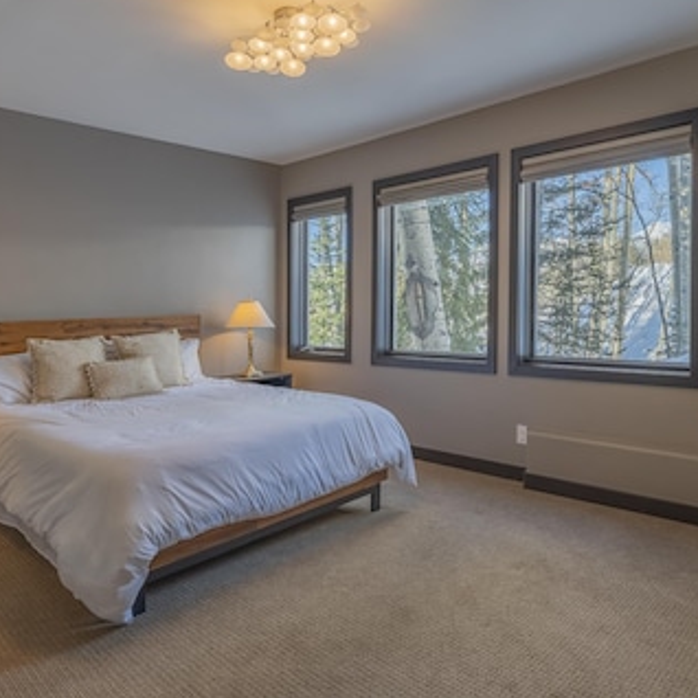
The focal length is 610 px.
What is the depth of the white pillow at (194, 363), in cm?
456.2
